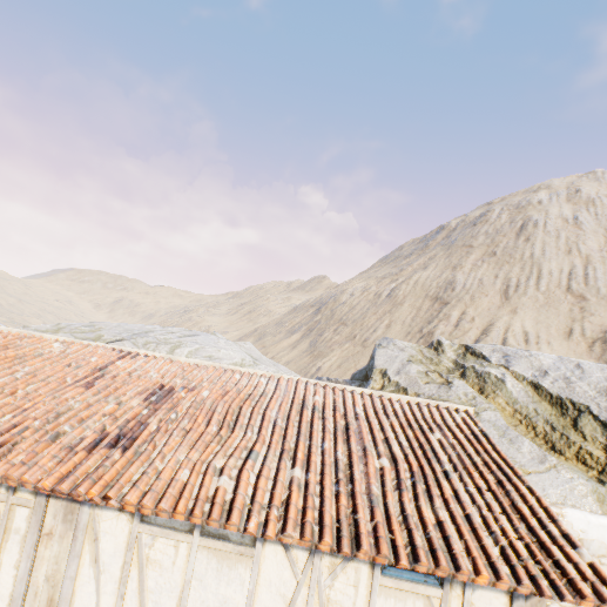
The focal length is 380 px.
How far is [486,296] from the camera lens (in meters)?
44.4

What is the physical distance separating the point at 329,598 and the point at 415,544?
1435 millimetres

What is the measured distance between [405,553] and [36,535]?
447 cm

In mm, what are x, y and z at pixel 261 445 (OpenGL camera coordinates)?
(-594, -1979, -5064)

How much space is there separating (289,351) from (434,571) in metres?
48.0

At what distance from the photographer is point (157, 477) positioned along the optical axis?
4049mm

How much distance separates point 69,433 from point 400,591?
4.47m

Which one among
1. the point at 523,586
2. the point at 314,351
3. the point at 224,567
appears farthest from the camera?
the point at 314,351

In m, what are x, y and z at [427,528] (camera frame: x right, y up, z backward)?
(1.32, -2.43, -3.99)

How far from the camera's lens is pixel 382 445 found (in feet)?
18.5

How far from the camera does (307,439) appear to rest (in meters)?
5.49

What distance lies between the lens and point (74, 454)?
4219 millimetres

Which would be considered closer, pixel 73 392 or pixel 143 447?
pixel 143 447

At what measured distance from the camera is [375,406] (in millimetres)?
6982

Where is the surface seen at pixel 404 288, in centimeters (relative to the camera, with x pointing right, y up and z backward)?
(1396, 189, -5381)

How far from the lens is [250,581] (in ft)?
14.1

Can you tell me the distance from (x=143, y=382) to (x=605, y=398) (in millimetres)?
13542

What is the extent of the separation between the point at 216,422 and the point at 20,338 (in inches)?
205

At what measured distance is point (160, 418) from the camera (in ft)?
17.5

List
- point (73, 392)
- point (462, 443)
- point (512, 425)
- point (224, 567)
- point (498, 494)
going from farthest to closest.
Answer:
point (512, 425) → point (462, 443) → point (73, 392) → point (498, 494) → point (224, 567)

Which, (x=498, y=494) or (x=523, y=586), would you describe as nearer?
(x=523, y=586)

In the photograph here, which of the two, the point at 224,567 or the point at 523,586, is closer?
the point at 523,586

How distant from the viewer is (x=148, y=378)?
6.63 metres
